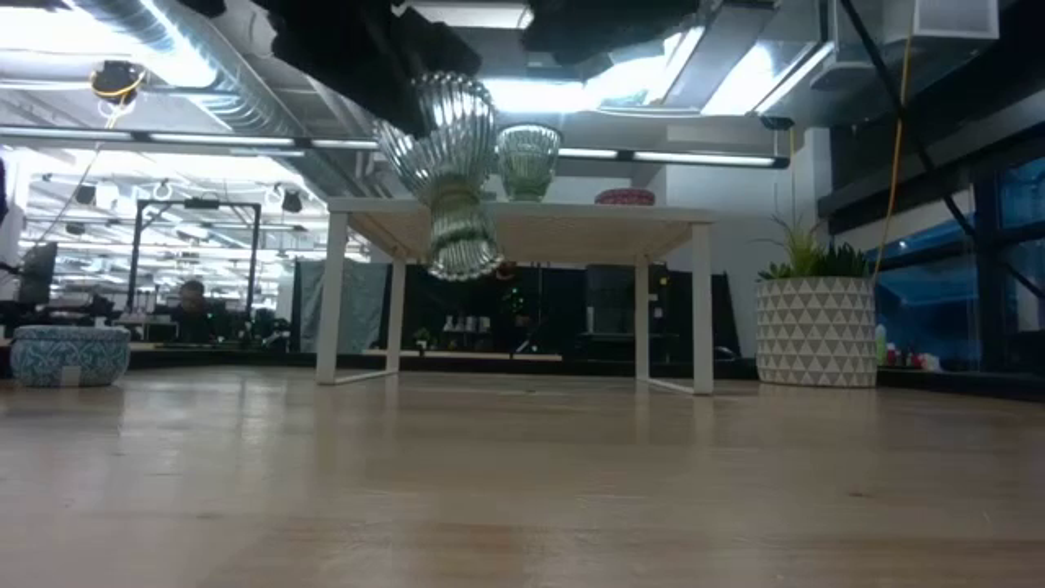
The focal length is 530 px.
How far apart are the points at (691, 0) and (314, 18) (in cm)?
18.9
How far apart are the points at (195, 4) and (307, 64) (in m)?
0.050
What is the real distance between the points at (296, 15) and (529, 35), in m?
0.119
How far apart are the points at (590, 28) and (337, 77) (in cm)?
13.0
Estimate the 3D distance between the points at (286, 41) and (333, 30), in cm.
2.4
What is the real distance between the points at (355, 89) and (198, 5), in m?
0.070
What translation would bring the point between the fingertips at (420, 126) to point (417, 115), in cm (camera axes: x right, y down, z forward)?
0.0, -0.3, -0.7
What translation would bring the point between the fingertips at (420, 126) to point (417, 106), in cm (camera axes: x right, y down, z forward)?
-0.1, -0.8, -0.5
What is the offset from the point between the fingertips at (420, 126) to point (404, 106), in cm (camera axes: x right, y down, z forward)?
-0.7, -0.8, -0.6
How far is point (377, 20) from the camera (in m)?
0.261
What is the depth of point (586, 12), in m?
0.271
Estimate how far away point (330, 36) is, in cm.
26.4
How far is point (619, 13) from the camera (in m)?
0.276
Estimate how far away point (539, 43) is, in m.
0.296
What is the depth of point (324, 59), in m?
0.260
